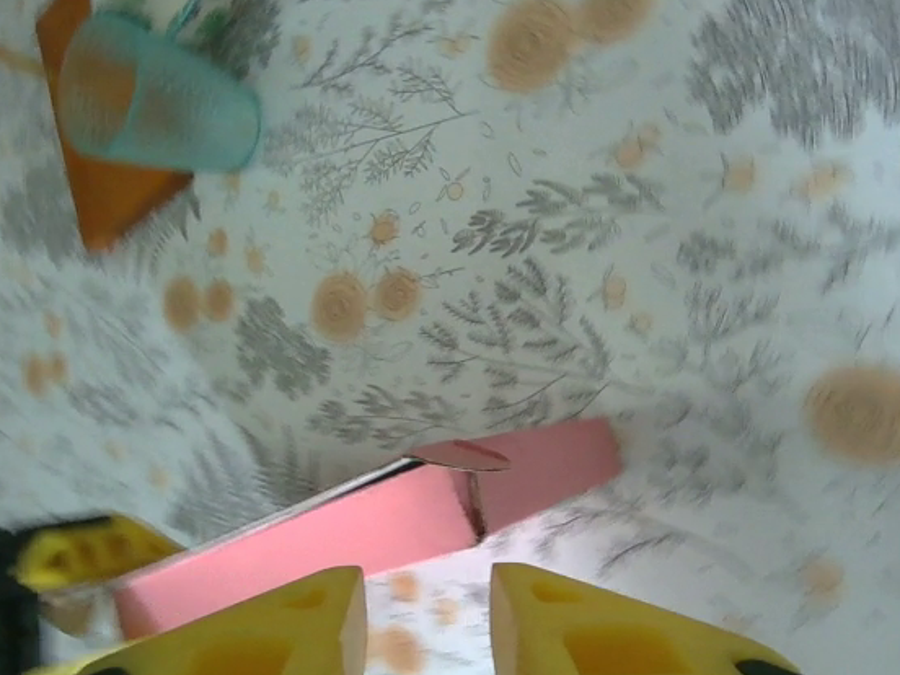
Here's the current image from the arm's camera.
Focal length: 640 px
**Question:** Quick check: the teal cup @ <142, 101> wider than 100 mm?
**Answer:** no

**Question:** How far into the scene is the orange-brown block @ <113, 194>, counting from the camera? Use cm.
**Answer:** 46.8 cm

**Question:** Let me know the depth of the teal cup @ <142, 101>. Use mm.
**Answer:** 323 mm

